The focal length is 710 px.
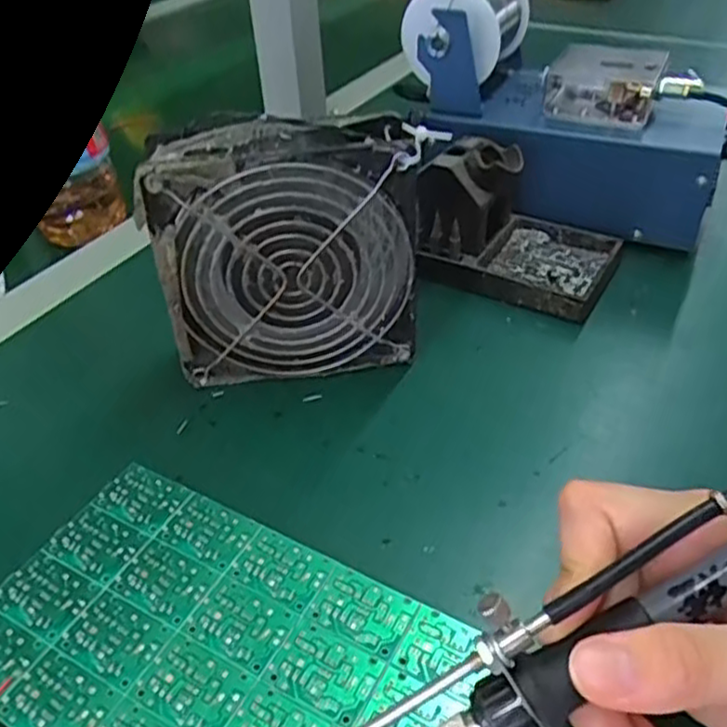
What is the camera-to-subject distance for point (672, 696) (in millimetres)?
171

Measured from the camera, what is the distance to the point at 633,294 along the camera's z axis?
0.418 meters

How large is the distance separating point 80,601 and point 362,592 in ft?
0.336

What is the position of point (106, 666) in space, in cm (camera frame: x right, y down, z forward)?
(-8.7, 10.2, 24.0)

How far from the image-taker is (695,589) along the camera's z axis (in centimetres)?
18.7

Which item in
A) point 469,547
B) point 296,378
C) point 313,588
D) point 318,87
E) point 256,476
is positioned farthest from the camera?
point 318,87

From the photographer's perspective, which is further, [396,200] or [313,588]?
[396,200]

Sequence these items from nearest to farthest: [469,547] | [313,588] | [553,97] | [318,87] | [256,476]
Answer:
[313,588], [469,547], [256,476], [553,97], [318,87]

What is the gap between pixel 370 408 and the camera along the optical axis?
1.151 feet

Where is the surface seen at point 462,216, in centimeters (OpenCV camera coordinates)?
(5.7, -8.5, 41.0)

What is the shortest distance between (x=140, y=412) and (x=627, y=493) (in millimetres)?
237

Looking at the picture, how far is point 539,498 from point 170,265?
19.2cm

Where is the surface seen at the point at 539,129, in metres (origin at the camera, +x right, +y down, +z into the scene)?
(0.109, -0.144, 0.440)

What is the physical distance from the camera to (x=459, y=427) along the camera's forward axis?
341 mm

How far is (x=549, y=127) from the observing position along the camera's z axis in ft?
1.451

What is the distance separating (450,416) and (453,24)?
0.244 meters

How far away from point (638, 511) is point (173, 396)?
9.25 inches

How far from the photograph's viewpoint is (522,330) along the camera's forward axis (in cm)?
39.4

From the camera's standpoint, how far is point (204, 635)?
0.247 metres

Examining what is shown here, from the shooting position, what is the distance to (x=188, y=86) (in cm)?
67.7

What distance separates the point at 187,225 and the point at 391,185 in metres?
0.091

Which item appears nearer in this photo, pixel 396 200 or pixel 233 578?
pixel 233 578

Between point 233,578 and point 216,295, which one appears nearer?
point 233,578
